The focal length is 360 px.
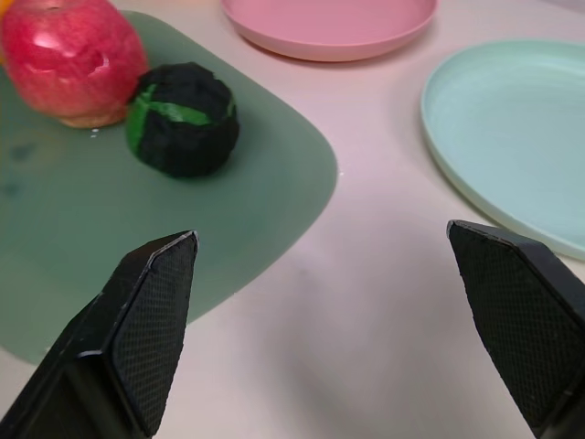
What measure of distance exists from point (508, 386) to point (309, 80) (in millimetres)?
252

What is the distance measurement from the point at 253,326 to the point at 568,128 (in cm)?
24.8

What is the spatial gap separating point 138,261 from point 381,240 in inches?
5.68

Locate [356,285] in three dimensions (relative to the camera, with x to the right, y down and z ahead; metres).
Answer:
(0.034, 0.033, 0.178)

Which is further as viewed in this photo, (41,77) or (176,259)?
(41,77)

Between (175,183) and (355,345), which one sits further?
(175,183)

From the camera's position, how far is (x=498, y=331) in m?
0.08

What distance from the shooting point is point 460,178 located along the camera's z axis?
0.669 feet

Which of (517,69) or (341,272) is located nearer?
(341,272)

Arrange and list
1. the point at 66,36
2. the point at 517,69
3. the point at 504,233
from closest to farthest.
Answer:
1. the point at 504,233
2. the point at 66,36
3. the point at 517,69

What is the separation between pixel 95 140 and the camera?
9.07 inches

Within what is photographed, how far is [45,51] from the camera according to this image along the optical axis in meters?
0.19

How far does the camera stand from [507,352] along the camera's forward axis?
75mm

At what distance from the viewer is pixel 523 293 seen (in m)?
0.07

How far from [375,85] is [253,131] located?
0.10 metres

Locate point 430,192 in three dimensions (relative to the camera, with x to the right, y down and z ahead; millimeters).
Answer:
(84, -16, 213)

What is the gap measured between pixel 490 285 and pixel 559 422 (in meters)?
0.03

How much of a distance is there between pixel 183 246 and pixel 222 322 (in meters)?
0.09

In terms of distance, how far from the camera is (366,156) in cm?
23.0

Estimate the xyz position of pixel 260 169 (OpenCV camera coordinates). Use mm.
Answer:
(-16, -30, 220)

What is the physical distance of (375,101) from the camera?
0.26m

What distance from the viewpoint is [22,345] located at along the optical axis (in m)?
0.16

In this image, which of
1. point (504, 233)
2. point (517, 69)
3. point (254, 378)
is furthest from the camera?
point (517, 69)
